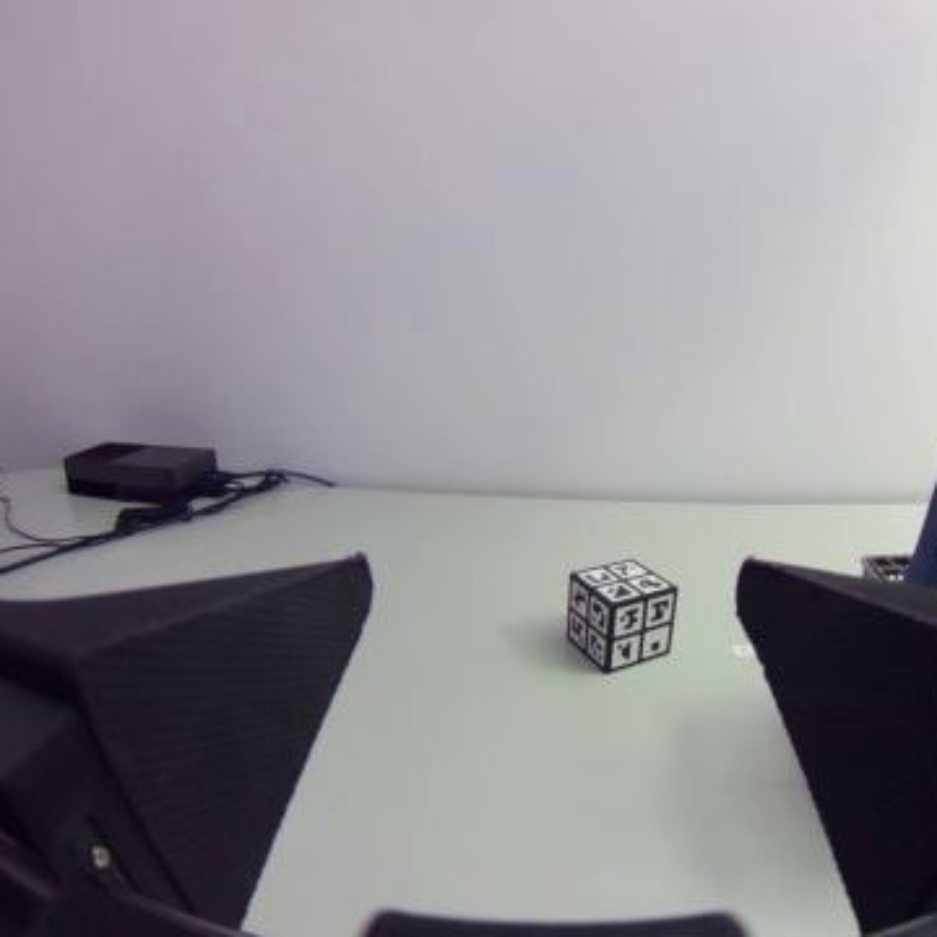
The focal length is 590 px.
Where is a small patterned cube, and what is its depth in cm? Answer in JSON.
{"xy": [620, 597], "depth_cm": 40.7}
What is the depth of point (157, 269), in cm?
77.8
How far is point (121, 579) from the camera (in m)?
0.47
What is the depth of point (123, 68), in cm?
69.8
